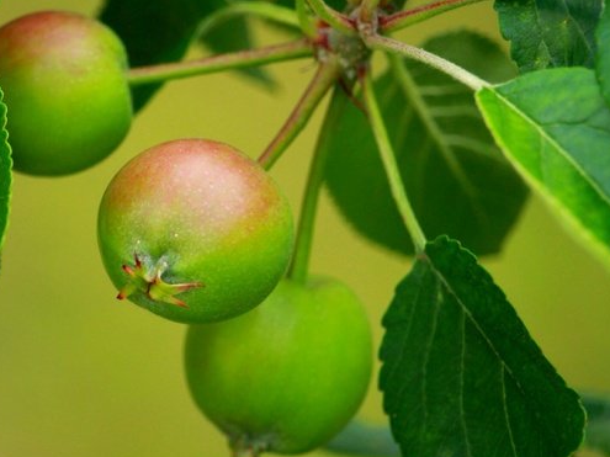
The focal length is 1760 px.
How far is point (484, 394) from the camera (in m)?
0.278
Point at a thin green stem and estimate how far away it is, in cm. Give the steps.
Pixel: (312, 195)
Edges: (295, 279), (334, 89)
Span in the image = sqrt((334 - 295)^2 + (279 - 89)^2) = 194 px
Actual span ≈ 3.4 cm
Depth = focal length * actual span / span in the image = 1760 * 3.4 / 194 = 30.8 cm
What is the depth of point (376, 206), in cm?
36.8
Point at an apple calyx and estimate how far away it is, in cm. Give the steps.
Pixel: (153, 282)
Edges: (123, 272), (201, 286)
Span in the image = sqrt((201 - 123)^2 + (286 - 272)^2) = 79 px
Actual span ≈ 1.2 cm
Depth = focal length * actual span / span in the image = 1760 * 1.2 / 79 = 26.7 cm
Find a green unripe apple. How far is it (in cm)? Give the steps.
Pixel: (195, 230)
Edges: (99, 211), (288, 250)
Span in the image = sqrt((288 - 99)^2 + (250 - 211)^2) = 193 px
Actual span ≈ 2.9 cm
Depth = focal length * actual span / span in the image = 1760 * 2.9 / 193 = 26.4 cm
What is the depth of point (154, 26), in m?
0.347
